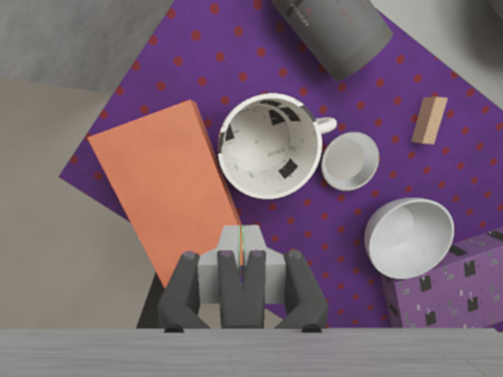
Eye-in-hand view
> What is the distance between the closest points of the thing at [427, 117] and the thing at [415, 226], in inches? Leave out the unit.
2.6
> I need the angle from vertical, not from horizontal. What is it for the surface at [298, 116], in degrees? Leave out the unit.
4
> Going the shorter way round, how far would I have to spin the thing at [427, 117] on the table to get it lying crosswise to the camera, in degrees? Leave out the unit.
83
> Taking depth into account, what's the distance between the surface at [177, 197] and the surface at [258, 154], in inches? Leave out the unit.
4.7
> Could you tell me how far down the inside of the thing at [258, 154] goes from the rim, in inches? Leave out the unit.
2.9
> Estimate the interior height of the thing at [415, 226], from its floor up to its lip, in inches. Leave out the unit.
1.6
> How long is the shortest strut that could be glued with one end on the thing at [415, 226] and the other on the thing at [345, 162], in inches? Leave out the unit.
1.5
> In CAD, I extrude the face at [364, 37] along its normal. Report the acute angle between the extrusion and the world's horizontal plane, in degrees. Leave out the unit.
84
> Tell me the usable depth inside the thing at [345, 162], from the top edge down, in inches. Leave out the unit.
0.6
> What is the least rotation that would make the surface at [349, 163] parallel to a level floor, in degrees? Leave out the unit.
0
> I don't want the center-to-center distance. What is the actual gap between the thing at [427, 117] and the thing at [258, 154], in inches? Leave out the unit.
5.2
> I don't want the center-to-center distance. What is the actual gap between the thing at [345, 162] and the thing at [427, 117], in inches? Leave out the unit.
2.2
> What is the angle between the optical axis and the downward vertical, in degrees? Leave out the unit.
18
